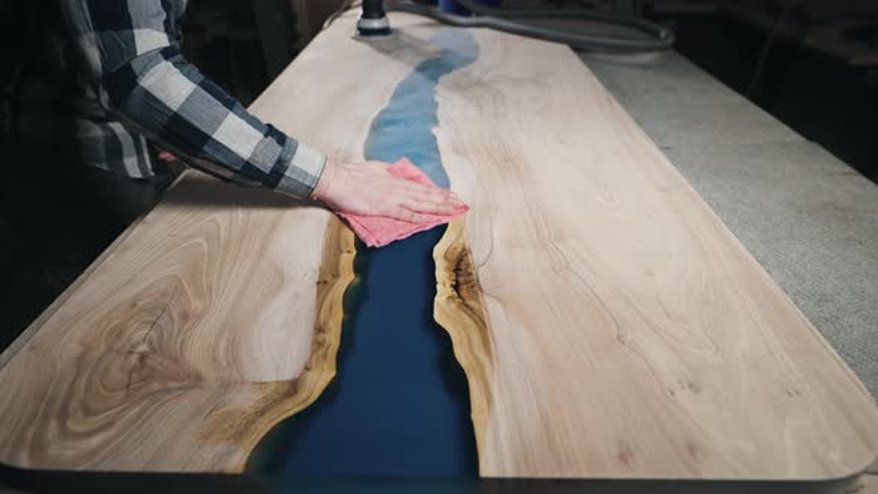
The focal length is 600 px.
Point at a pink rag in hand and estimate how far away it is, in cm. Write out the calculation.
Location: (395, 226)
Edge pixels: (357, 235), (435, 186)
Size in pixels = sqrt((435 - 357)^2 + (235 - 186)^2) = 92 px
Physical size: about 11.5 cm
Distance = focal length * physical size / size in pixels = 600 * 11.5 / 92 = 75.0 cm
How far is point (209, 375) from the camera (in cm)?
55.2
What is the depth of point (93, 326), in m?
0.596
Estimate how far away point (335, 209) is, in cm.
77.8
